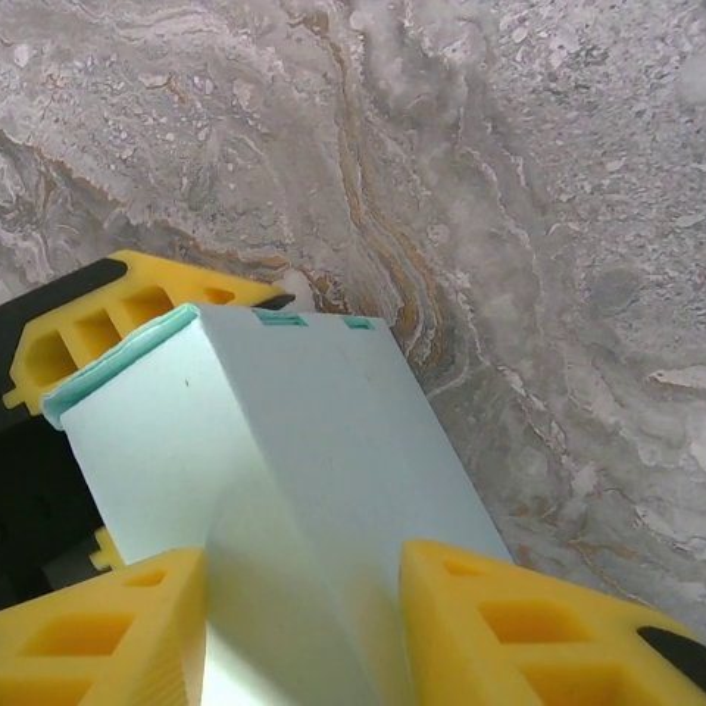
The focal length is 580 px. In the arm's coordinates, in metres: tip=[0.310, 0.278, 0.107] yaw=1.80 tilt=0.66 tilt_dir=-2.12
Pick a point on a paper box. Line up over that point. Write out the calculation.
Paper box: pixel (268, 443)
Where the gripper would land: (305, 571)
Error right in the picture: about -0.003 m
Error up in the picture: about 0.021 m
Picture right, in the arm's axes = (cos(yaw), sin(yaw)) = (cos(1.80), sin(1.80)) = (-0.227, 0.974)
Picture up, in the arm's axes = (-sin(yaw), cos(yaw)) = (-0.974, -0.227)
Move = error right * picture right + error up * picture up = -0.003 * (-0.227, 0.974) + 0.021 * (-0.974, -0.227) = (-0.020, -0.008) m
New position = tip + move = (0.310, 0.278) + (-0.020, -0.008) = (0.290, 0.270) m
Distance to move = sqrt((-0.020)^2 + (-0.008)^2) = 0.022 m
Lined up already (within 0.02 m)? 0.022 >= 0.02, so no
